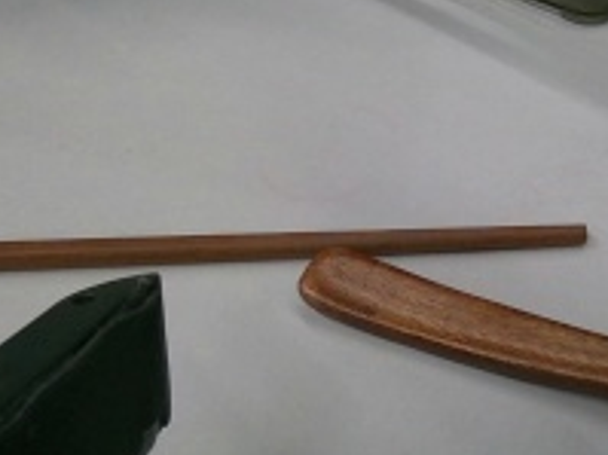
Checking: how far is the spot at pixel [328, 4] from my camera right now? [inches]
9.4 in
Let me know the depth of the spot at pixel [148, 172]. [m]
0.197 m
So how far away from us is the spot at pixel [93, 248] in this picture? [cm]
17.7 cm
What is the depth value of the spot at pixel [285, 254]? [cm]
16.4 cm
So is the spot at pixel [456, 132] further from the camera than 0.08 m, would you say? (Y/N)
Y
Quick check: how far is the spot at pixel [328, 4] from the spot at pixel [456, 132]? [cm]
8.5 cm
